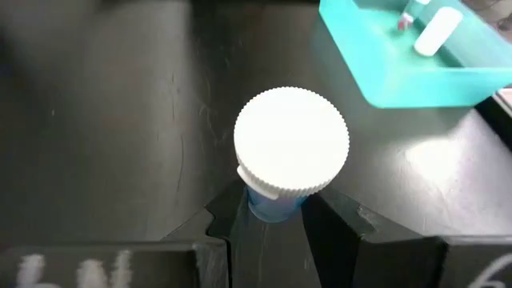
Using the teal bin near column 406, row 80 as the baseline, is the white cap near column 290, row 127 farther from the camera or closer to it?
closer
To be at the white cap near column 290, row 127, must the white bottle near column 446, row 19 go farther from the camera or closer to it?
closer
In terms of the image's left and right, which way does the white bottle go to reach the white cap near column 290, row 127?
left
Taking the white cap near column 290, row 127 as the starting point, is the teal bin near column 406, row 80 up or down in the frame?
up
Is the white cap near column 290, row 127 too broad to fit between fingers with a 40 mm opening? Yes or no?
no
